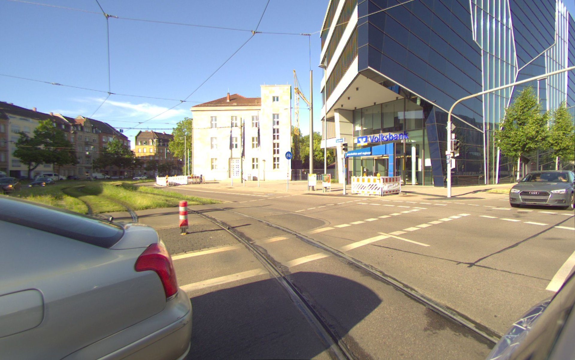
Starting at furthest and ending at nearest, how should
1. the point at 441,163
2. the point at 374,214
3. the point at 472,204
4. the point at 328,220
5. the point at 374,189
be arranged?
1. the point at 441,163
2. the point at 374,189
3. the point at 472,204
4. the point at 374,214
5. the point at 328,220

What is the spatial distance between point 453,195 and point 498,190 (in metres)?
6.45

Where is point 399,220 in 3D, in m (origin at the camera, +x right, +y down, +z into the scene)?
(3.38, 1.22, 8.69)

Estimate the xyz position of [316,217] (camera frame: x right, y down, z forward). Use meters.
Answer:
(1.09, 1.27, 9.67)

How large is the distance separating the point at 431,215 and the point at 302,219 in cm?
407

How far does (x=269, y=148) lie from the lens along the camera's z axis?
163 feet

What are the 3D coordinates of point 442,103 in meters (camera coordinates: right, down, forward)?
(12.61, -5.58, 23.65)

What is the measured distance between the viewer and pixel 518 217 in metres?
8.53

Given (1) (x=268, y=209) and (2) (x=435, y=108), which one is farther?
(2) (x=435, y=108)

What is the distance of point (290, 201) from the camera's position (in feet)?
49.7

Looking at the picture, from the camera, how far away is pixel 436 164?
963 inches

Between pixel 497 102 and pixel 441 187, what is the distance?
48.4ft

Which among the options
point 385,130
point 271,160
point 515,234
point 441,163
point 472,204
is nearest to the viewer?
point 515,234

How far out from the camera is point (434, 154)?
24452mm

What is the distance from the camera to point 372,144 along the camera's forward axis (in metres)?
29.3

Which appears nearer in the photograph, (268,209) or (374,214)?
(374,214)

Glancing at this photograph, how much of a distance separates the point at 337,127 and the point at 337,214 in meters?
24.7

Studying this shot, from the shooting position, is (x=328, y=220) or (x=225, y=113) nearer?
(x=328, y=220)

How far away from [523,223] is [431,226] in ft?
7.86

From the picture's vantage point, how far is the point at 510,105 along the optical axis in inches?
848

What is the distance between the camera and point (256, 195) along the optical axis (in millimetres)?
19471

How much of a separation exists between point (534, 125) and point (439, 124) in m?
5.83

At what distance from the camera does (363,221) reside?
8525 millimetres
